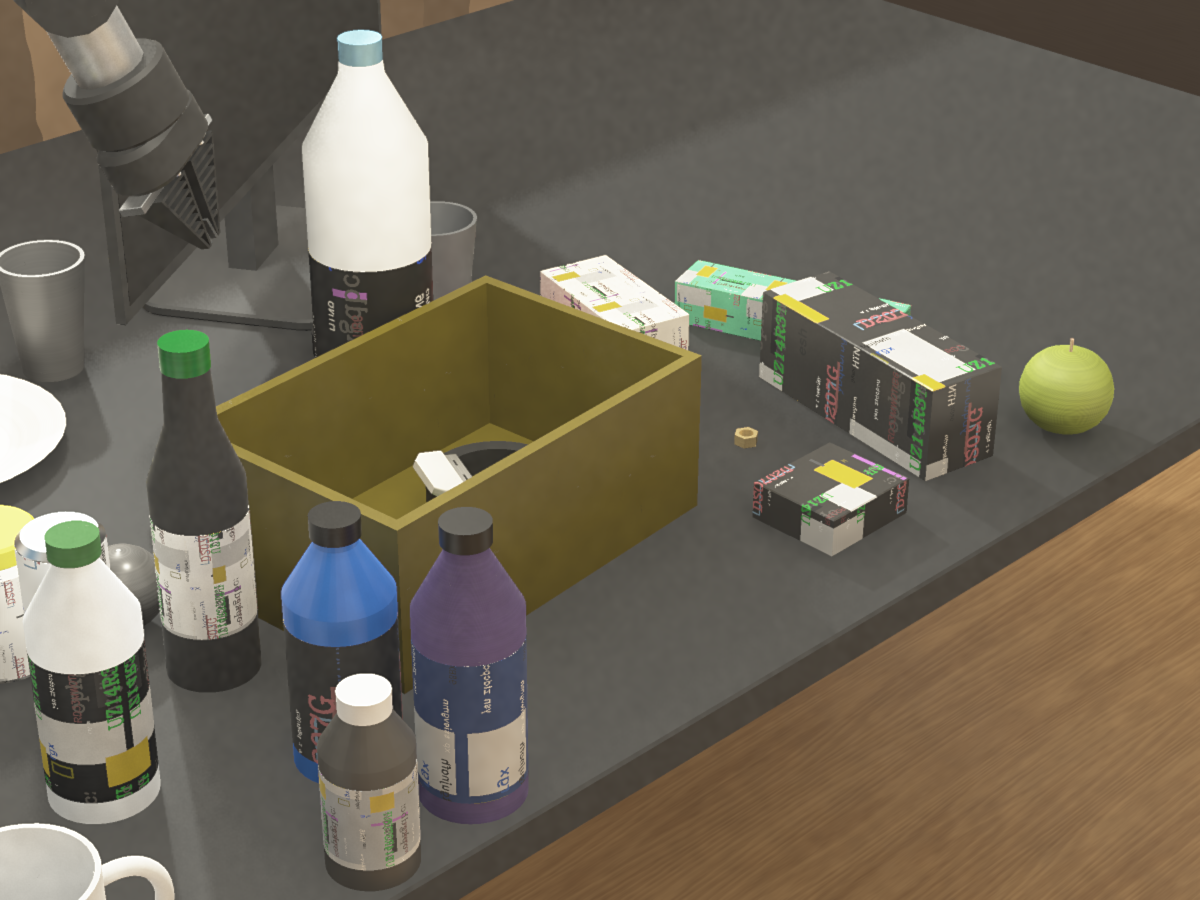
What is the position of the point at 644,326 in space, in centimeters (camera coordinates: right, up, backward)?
(3.3, 9.3, -172.4)

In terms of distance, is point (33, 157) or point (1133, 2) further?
point (1133, 2)

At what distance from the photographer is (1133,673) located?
268.9 centimetres

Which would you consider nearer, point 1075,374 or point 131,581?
point 131,581

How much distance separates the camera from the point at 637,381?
1.618m

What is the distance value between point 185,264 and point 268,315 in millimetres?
128

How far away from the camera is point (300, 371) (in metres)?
1.558

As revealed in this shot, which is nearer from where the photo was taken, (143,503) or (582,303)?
(143,503)

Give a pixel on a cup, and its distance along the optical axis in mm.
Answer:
[45,307], 1761 mm

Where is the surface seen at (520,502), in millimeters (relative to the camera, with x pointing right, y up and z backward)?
(-51, -34, -1470)

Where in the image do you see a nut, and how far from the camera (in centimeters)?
(746, 437), 170.9 centimeters

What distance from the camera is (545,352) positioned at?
5.474ft

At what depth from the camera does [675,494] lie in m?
1.612

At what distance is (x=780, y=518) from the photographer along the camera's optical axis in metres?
1.604

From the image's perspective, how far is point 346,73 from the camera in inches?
62.00

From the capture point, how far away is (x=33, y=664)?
1285 millimetres

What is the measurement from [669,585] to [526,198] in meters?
0.663

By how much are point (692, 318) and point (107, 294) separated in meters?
0.494

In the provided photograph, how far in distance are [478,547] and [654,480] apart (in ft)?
1.132
